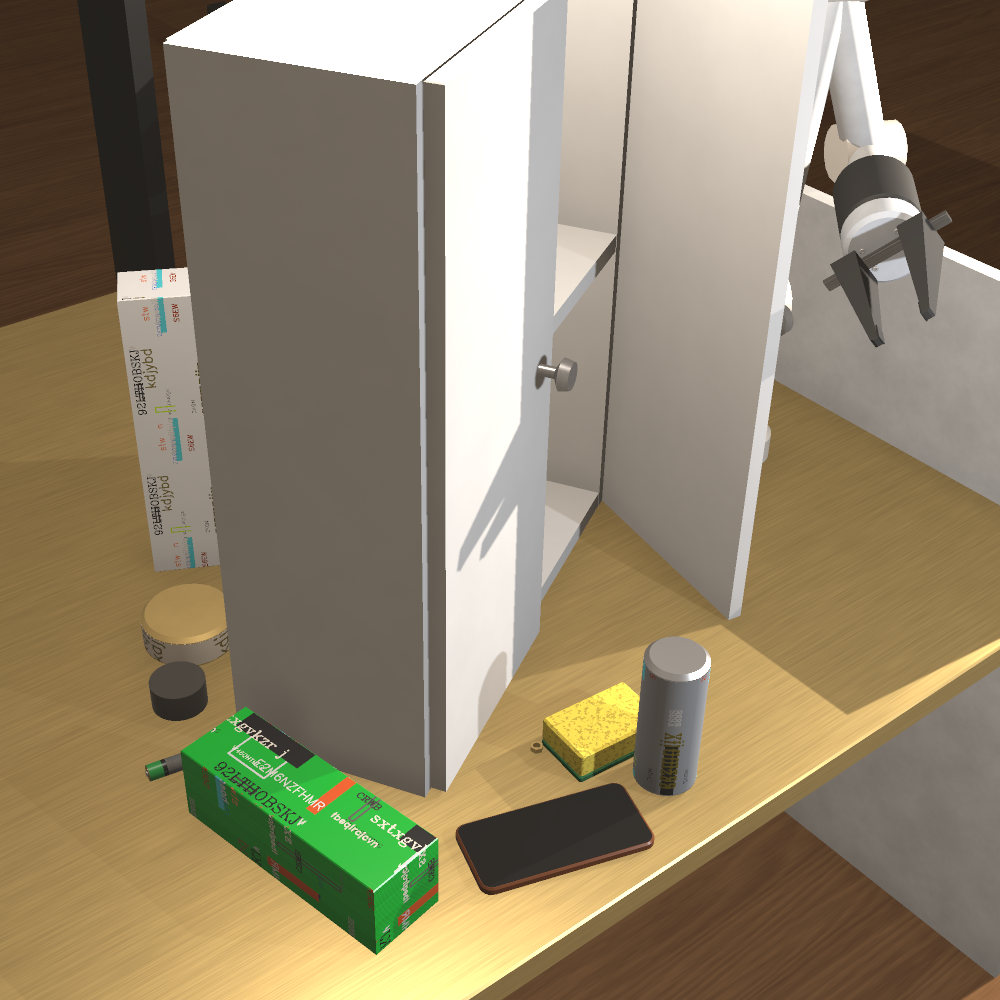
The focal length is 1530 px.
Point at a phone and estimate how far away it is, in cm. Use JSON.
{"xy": [553, 838], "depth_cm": 121.4}
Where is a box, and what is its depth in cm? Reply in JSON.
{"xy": [312, 828], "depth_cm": 113.5}
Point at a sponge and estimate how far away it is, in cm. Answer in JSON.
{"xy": [594, 732], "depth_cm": 128.1}
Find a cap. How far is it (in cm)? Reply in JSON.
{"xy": [178, 691], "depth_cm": 131.8}
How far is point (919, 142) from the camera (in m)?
4.059
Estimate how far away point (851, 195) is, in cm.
137.2
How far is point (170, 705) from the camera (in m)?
1.314
